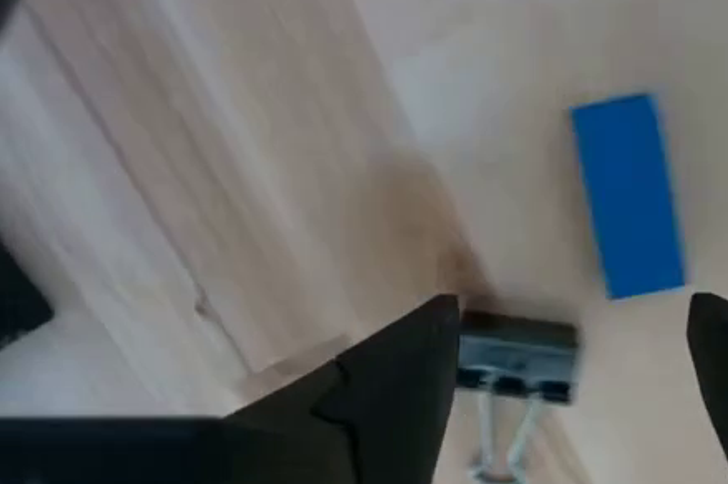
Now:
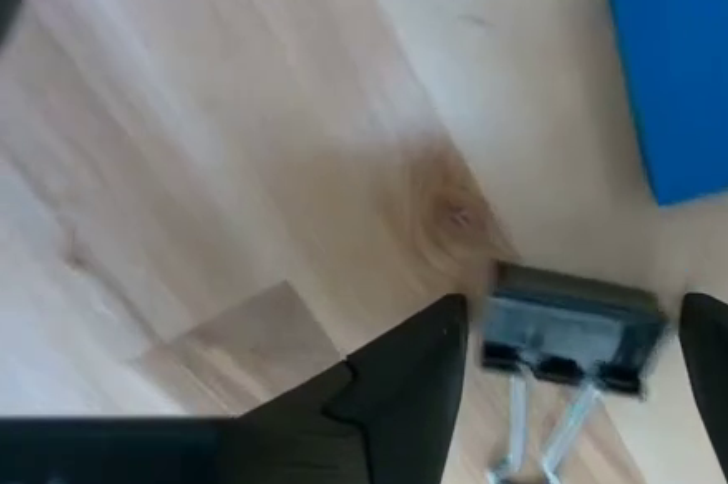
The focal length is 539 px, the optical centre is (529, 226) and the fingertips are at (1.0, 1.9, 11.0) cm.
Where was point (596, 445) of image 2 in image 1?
[548, 449]
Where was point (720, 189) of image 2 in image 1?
[653, 290]
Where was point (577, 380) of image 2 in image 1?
[525, 396]
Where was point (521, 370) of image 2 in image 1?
[486, 389]
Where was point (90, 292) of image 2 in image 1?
[210, 336]
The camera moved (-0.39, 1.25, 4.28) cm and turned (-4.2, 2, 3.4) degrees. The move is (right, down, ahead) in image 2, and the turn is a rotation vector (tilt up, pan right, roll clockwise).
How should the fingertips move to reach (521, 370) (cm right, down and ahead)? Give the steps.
Same point in image 1: (486, 389)
Lens distortion: too large to triangulate
Depth by eye ≈ 10.9 cm
Right of the camera = (x − centre x) × depth / focal length = (521 − 529) × 10.9 / 539 = -0.2 cm
Down from the camera = (y − centre y) × depth / focal length = (370 − 226) × 10.9 / 539 = 2.9 cm
From the fingertips = (right, down, depth) − fingertips = (-0.2, 2.9, 10.9) − (1.0, 1.9, 11.0) = (-1.2, 1.0, -0.1) cm
Is that point where the fingertips would close? yes
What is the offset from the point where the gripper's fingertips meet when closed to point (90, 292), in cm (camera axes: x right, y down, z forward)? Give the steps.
Same point in image 1: (210, 336)
Lens distortion: small
With the camera's turn undone = (210, 336) rotated by (4.2, -2, -3.4) degrees = (195, 317)
Parallax in x = 195 − 90 = 105 px
Pixels from centre = 195 − 529 = -334 px
Depth = (focal length × move right − pixels from centre × move ahead) / parallax = (539 × (-0.39) − (-334) × 4.28) / 105 = (-210.21 − (-1429.52)) / 105 = 1219.31 / 105 = 11.6 cm
Right of the camera ≈ -9.6 cm
Down from the camera ≈ 1.4 cm
From the fingertips = (right, down, depth) − fingertips = (-9.6, 1.4, 11.6) − (1.0, 1.9, 11.0) = (-10.6, -0.5, 0.6) cm
Is that point where the fingertips would close? no
